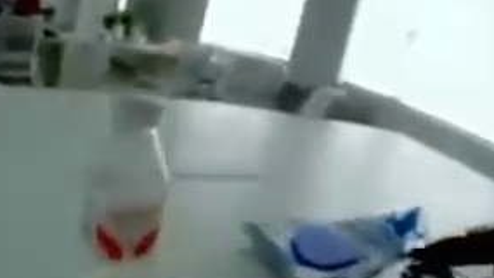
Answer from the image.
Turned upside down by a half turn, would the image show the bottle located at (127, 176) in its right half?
yes
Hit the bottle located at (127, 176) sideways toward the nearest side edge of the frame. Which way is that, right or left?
left
